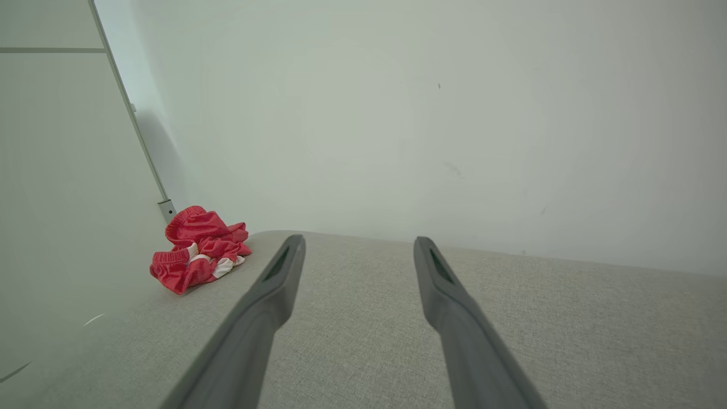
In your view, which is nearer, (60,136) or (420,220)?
(420,220)

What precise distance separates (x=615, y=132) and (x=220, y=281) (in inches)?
25.82

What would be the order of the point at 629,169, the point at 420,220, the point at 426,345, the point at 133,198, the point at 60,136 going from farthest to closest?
the point at 133,198
the point at 60,136
the point at 420,220
the point at 629,169
the point at 426,345

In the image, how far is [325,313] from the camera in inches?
12.26

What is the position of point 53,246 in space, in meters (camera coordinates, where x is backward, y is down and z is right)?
(-0.783, 0.126, -0.915)

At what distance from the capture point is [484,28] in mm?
461

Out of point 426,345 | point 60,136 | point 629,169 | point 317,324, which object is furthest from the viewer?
point 60,136

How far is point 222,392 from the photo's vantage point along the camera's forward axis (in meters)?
0.057

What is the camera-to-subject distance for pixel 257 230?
1008 millimetres

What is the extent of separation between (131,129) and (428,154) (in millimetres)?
1034

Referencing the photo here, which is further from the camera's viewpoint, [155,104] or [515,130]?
[155,104]

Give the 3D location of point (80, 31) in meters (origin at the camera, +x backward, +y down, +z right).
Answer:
(-0.810, -0.536, -0.874)

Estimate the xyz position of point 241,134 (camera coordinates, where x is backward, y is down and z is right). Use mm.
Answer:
(-860, -213, -375)

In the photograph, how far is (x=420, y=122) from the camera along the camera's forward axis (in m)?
0.572

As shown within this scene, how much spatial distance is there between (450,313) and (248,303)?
0.181 ft

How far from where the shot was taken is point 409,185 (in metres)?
0.638

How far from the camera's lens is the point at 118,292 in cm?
92.5

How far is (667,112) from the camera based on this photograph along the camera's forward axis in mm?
386

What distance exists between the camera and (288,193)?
855 mm

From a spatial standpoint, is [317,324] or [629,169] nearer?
[317,324]

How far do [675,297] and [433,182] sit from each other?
15.89 inches

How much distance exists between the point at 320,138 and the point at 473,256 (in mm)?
482

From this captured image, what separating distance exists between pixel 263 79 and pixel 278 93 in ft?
0.183
